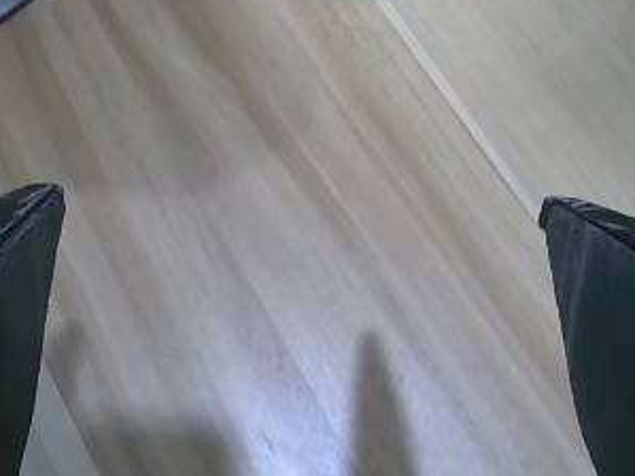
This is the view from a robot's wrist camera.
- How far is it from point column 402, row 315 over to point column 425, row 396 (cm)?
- about 2.2 centimetres
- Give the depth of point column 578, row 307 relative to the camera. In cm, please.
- about 11.8 centimetres
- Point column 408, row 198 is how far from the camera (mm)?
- about 243 millimetres
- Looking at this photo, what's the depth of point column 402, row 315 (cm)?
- about 23.2 centimetres
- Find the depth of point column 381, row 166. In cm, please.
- about 24.5 centimetres
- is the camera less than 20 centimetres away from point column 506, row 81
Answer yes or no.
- no
